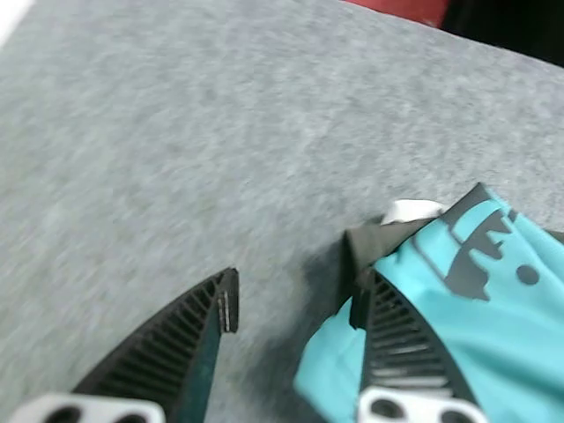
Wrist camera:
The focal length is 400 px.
So how far away from us is point column 404, row 145 in this picture? Reply in plain English.
=> I'd say 0.291 meters.
Of point column 431, row 277 and point column 124, row 191, which sits deeper in the scene? Reply in plain English.
=> The farther one is point column 124, row 191.
What's the distance to point column 51, row 179 from the camera position? Reply in plain English.
=> Roughly 0.339 meters.
I want to know how far point column 531, row 307 is from the camera. Reply in plain English.
=> Around 0.201 meters.
